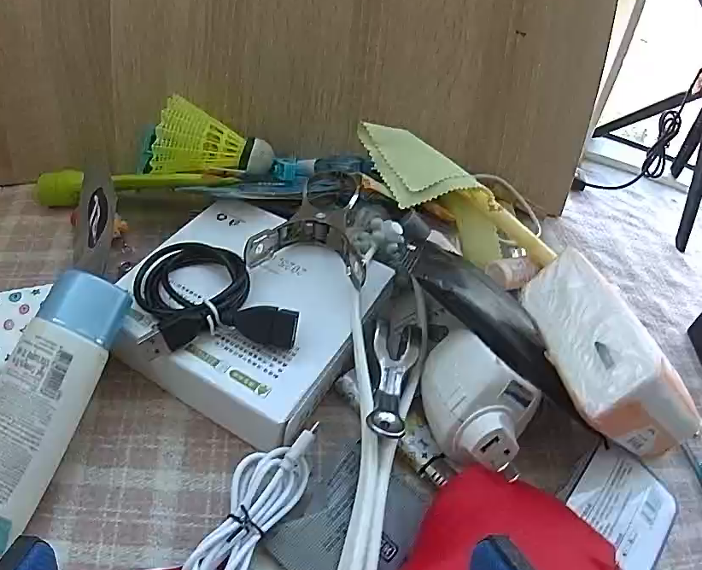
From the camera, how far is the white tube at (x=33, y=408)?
0.192 metres
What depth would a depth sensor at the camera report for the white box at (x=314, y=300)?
0.270 metres
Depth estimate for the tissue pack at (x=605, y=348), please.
0.214 metres
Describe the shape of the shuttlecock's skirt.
It is shaped like a flared, open cone.
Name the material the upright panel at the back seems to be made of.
Wood or wood-effect board
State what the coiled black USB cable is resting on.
The coiled black USB cable is resting on a white box.
